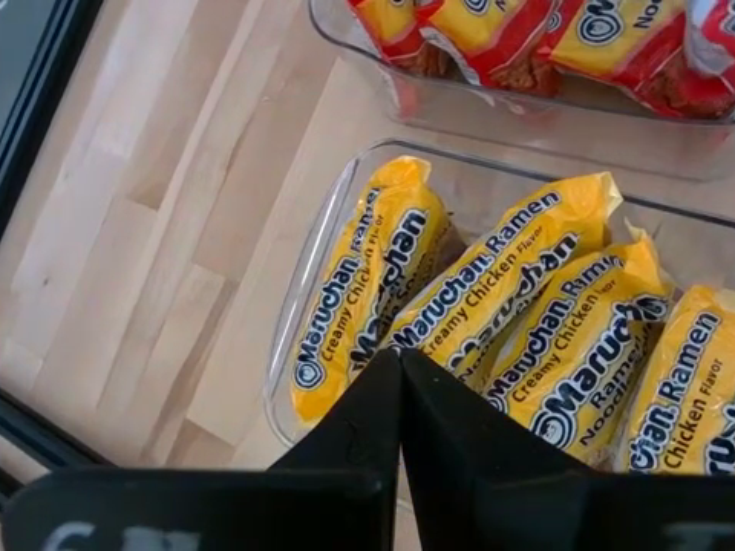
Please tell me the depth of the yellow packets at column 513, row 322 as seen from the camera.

27.0 centimetres or so.

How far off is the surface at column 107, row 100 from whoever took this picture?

It's 41.8 centimetres away.

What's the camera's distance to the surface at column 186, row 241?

Approximately 37.8 centimetres.

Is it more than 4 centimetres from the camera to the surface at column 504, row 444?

yes

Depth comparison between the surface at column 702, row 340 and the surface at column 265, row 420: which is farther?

My answer is the surface at column 265, row 420.

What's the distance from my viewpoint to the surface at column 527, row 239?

It's about 24.2 centimetres away.

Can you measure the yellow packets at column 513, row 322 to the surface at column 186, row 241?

Looks like 25.0 centimetres.

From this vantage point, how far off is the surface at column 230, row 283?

Close to 36.3 centimetres.

